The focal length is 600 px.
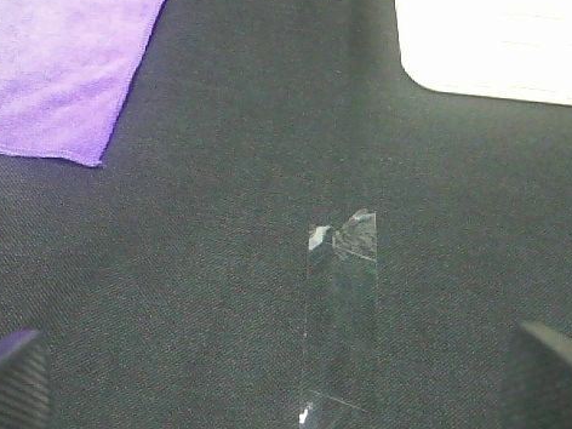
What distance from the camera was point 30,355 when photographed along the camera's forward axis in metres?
0.109

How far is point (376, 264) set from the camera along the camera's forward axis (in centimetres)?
37.1

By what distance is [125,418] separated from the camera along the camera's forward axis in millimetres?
307

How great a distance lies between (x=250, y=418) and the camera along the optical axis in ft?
1.031

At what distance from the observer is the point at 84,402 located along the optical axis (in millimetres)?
308

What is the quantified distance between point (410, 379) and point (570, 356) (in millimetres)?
244

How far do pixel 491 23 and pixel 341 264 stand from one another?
0.876 feet

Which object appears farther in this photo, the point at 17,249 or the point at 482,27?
the point at 482,27

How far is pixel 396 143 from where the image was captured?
427 millimetres

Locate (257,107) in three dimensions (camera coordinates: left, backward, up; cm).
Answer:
(2.0, -43.2, 7.7)

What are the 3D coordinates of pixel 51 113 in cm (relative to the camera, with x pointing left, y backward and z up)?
(16.0, -41.3, 6.9)

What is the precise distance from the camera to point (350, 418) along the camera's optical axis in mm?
320

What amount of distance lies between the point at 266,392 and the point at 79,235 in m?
0.145

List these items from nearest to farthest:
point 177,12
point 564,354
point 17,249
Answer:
point 564,354 < point 17,249 < point 177,12

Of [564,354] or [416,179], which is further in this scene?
[416,179]

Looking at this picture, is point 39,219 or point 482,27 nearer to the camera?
point 39,219

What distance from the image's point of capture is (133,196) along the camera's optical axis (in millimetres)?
380

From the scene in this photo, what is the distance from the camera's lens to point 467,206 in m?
0.402

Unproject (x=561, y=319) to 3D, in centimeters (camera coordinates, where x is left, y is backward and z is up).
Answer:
(-16.2, -36.2, -6.2)

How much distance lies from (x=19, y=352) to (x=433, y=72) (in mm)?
416

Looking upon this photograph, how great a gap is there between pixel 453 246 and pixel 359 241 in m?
0.060

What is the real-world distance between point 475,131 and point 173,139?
215mm

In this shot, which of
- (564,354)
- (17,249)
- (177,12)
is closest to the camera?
(564,354)
